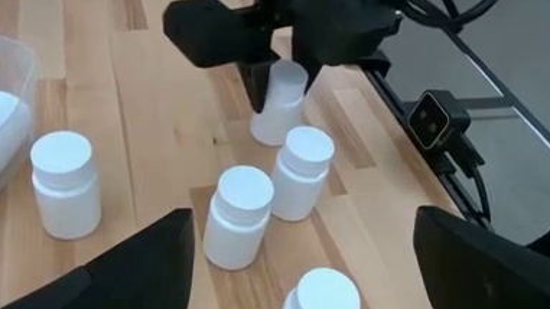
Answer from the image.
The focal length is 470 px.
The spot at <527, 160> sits 1936 mm from the camera.
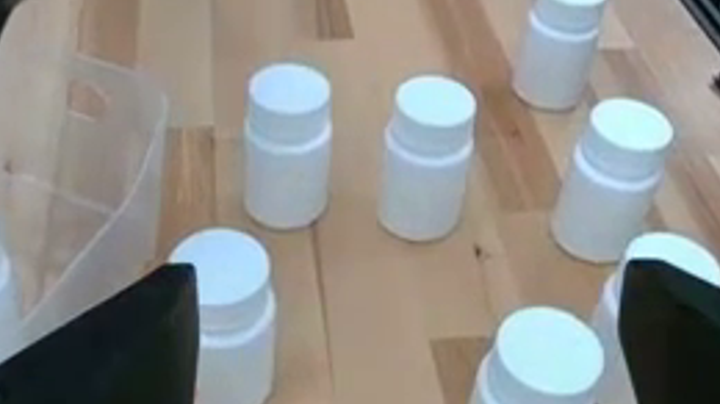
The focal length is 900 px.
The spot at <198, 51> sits 527 mm from the camera.
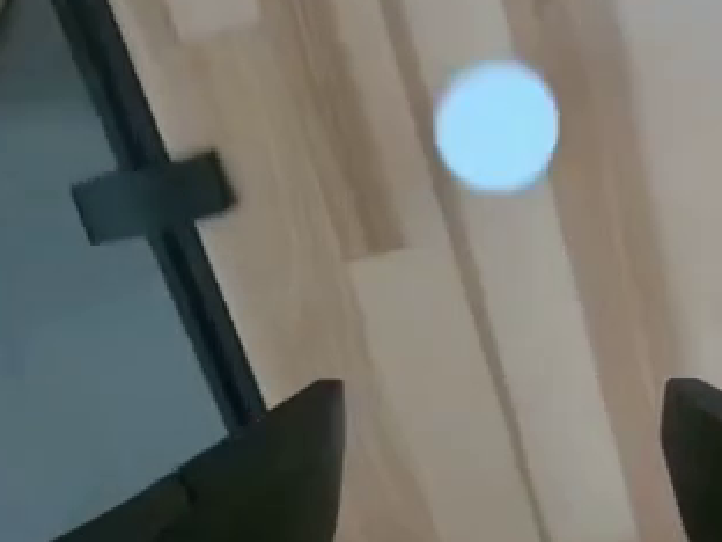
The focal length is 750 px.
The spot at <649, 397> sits 309 mm from the camera.
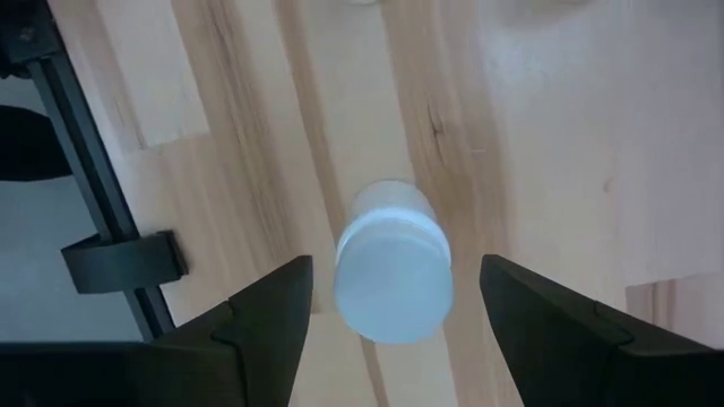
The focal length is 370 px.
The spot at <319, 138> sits 167 mm from the camera.
